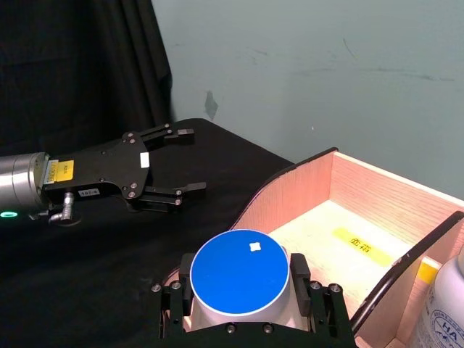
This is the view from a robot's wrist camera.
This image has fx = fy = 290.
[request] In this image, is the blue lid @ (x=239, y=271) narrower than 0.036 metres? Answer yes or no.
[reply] No
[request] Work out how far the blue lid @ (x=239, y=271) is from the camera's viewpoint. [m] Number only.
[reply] 0.134
